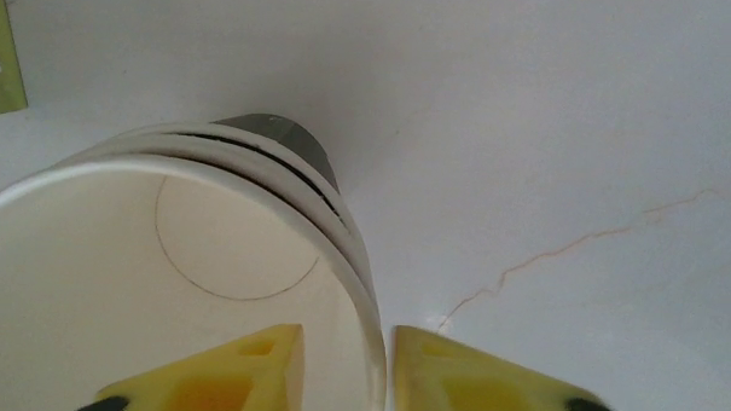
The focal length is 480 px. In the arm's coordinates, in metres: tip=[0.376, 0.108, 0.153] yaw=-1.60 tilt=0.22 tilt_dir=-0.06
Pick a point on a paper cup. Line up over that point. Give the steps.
Paper cup: pixel (192, 275)
Going straight down, the gripper lands at: (348, 347)
Gap right in the image ≈ -0.052 m
Gap up in the image ≈ -0.017 m, after correcting for the viewing angle (in raw pixels, the point is above the landing spot)
Image right, in the arm's axes = (cos(yaw), sin(yaw)) = (cos(-1.60), sin(-1.60)) = (-0.029, -1.000)
Image up, in the arm's axes = (-sin(yaw), cos(yaw)) = (1.000, -0.029)
Move = gap right · image right + gap up · image up = -0.052 · (-0.029, -1.000) + (-0.017) · (1.000, -0.029) = (-0.015, 0.052) m
New position = tip + move = (0.376, 0.108) + (-0.015, 0.052) = (0.361, 0.160) m
Length of the move = √((-0.015)² + 0.052²) = 0.054 m
Already lined up (within 0.02 m)? 0.054 ≥ 0.02, so no
